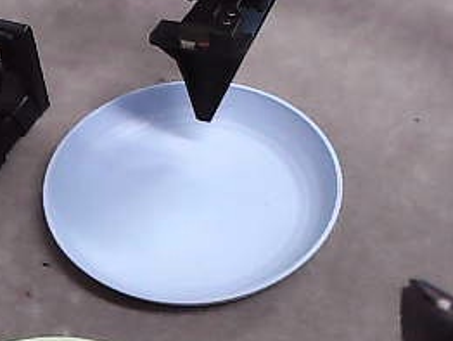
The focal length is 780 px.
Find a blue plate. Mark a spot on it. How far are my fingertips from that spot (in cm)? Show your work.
Where the fingertips would meet: pixel (139, 310), depth: about 13.3 cm
Blue plate: pixel (178, 210), depth: about 53.8 cm
Forward = object depth - fingertip depth = 53.8 - 13.3 = 40.5 cm
Right of the fingertips: about 2.7 cm
Down from the fingertips: about 1.3 cm
Distance = sqrt(forward^2 + right^2 + down^2) = sqrt(40.5^2 + 2.7^2 + 1.3^2) = 40.6 cm
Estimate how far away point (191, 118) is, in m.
0.598
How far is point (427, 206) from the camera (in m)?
0.519
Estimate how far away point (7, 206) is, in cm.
55.8
